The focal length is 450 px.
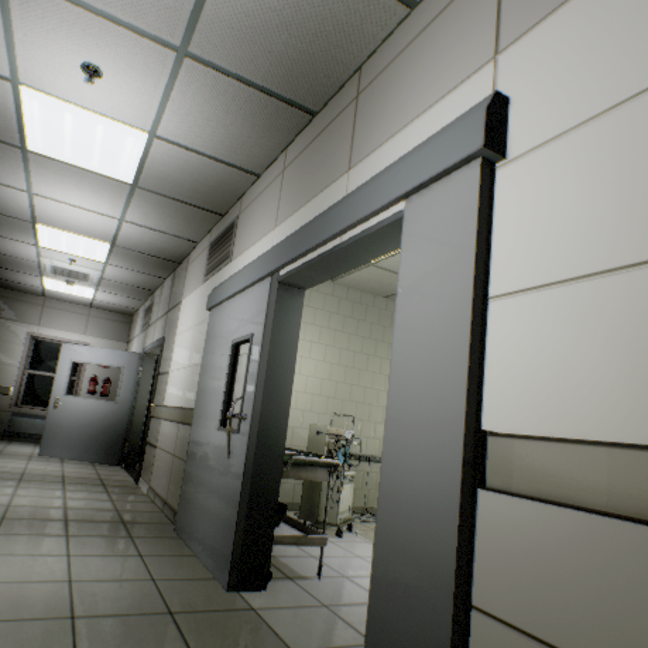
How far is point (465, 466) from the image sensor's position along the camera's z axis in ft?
4.90

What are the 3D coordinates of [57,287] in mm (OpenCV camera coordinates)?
(-5536, -752, 8835)

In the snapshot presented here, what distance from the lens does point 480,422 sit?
156 centimetres

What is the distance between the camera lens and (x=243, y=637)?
2194mm

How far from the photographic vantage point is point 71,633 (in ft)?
6.31

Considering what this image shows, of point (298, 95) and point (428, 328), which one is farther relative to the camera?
point (298, 95)

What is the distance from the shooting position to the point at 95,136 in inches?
148

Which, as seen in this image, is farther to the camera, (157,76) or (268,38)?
(157,76)

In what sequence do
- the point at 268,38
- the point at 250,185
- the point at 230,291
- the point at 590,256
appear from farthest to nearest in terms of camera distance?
1. the point at 250,185
2. the point at 230,291
3. the point at 268,38
4. the point at 590,256

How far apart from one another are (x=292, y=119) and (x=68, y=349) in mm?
6522

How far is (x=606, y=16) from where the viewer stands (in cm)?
155

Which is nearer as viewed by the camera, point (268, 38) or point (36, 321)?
point (268, 38)

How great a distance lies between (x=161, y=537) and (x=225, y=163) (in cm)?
334

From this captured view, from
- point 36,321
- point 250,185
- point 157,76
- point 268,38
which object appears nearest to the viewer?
point 268,38

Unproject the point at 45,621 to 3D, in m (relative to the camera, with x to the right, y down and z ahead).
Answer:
(-1.35, 1.45, 1.98)

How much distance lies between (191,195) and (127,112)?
124 centimetres

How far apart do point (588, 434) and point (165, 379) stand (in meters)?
5.55

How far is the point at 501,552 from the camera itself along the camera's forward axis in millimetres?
1385

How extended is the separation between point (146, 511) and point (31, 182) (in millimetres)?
3761

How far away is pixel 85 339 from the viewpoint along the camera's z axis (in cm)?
1021

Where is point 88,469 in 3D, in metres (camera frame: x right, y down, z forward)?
(-3.81, 2.35, 6.79)

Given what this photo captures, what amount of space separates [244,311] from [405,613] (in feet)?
8.15

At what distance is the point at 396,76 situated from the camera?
2.54 m
